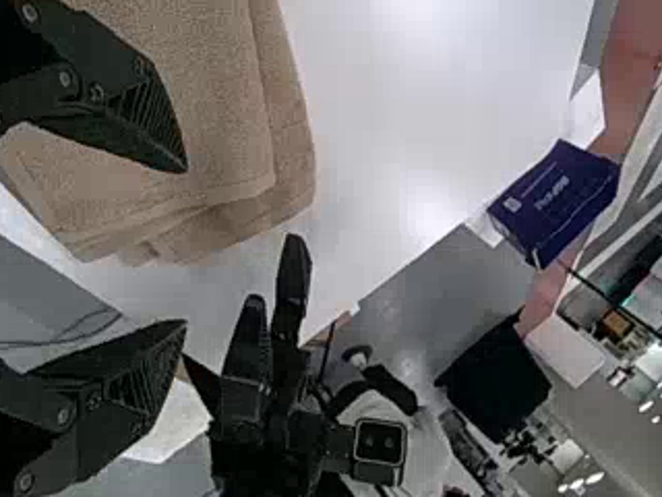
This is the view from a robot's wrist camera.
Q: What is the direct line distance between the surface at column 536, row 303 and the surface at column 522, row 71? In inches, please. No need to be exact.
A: Around 212 inches.
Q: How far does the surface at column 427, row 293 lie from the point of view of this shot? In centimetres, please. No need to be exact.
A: Around 318 centimetres.
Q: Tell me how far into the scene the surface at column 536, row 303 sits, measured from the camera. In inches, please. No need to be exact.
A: Around 209 inches.
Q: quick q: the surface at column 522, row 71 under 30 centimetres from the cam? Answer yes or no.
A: No.
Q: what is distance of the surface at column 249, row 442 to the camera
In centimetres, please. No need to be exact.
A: Around 36 centimetres.
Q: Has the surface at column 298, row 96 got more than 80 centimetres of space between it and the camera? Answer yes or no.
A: No.
